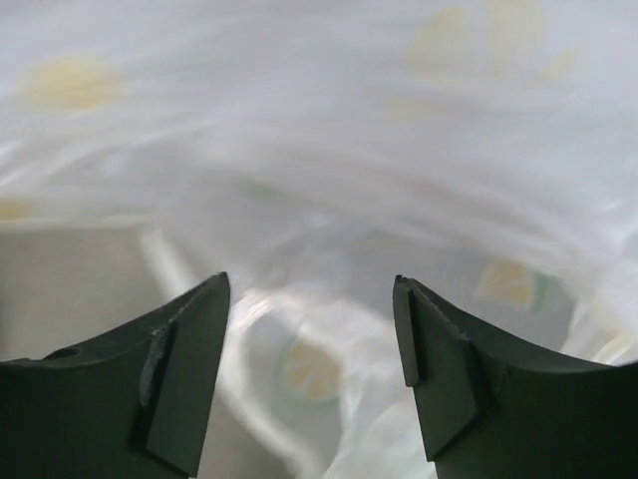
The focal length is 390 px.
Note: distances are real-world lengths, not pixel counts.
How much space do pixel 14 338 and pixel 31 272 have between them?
0.049m

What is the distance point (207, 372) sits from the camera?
0.392ft

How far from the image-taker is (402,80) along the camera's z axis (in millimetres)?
256

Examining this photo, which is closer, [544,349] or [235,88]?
[544,349]

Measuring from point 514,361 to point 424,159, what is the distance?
0.723 feet

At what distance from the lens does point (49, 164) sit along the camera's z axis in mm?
234

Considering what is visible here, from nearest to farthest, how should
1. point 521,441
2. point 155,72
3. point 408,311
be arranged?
point 521,441
point 408,311
point 155,72

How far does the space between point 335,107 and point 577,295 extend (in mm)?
255

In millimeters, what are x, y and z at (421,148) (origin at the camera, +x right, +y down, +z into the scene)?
(70, -63, 270)

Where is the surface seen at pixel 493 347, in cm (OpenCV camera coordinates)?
(3.6, 2.2, 8.0)

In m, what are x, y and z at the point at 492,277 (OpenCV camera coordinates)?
(0.136, 0.031, 0.306)

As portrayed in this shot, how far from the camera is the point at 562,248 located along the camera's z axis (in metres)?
0.310

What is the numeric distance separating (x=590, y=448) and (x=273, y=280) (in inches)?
9.32

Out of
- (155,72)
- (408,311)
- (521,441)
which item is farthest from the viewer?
(155,72)

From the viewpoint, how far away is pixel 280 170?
0.846 ft

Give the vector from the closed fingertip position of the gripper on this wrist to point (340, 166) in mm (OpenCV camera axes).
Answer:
(16, -67, 114)

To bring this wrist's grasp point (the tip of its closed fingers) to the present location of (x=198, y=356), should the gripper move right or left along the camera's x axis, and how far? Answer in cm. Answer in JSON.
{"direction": "left", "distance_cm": 3.2}

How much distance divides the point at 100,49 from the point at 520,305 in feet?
1.140

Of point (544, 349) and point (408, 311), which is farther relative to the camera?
point (408, 311)

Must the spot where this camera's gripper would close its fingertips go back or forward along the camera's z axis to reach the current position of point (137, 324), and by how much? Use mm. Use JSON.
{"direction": "back", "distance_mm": 55}

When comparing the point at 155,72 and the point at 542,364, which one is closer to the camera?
the point at 542,364

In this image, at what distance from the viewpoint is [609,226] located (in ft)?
1.022

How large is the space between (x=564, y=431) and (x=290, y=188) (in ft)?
0.732

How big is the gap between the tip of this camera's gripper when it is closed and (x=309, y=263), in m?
0.129

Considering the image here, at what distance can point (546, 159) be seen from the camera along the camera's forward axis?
0.943 ft

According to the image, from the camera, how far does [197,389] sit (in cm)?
11.0

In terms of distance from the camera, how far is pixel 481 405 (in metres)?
0.074
